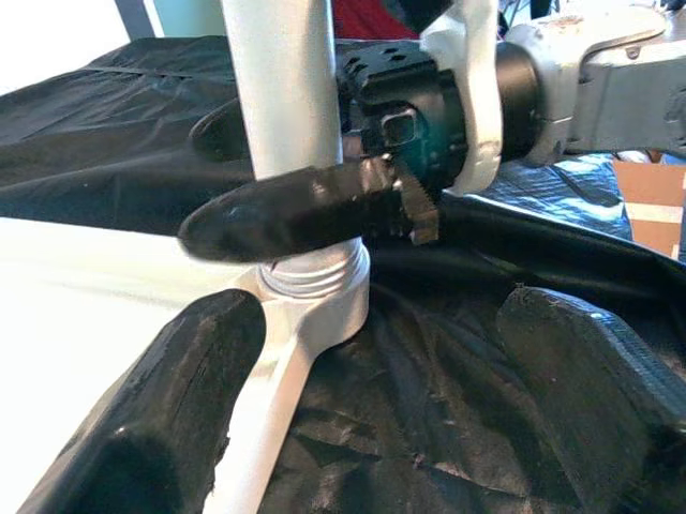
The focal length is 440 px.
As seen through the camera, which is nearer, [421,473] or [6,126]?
[421,473]

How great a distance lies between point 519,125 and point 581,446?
123 millimetres

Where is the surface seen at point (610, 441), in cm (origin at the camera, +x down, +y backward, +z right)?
(2.8, -6.6, 4.0)

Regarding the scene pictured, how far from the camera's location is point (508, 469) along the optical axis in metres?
0.16

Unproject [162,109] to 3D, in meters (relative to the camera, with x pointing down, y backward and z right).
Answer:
(-0.154, -0.446, -0.190)

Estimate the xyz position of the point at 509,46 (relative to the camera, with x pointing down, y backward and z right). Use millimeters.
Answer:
(-79, -160, 61)

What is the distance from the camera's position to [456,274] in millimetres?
235

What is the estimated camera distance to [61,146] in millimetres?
382

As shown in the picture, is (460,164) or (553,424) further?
(460,164)

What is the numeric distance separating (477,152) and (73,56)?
26.96 inches

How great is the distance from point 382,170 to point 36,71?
25.09 inches

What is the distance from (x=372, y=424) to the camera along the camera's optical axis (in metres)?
0.18

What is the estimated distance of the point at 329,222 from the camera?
142 mm

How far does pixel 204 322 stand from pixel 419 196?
84 millimetres

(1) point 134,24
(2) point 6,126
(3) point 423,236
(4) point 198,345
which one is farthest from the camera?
(1) point 134,24

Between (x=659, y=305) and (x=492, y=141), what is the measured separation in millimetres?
142

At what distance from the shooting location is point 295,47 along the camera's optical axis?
0.14 m

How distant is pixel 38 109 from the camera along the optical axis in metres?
0.46

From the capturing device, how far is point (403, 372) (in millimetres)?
196

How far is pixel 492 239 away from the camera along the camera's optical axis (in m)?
0.24

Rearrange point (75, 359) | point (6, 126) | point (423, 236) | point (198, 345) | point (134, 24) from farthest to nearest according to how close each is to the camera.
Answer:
point (134, 24), point (6, 126), point (75, 359), point (423, 236), point (198, 345)

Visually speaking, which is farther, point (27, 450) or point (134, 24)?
point (134, 24)

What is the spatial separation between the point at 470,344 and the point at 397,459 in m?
0.07
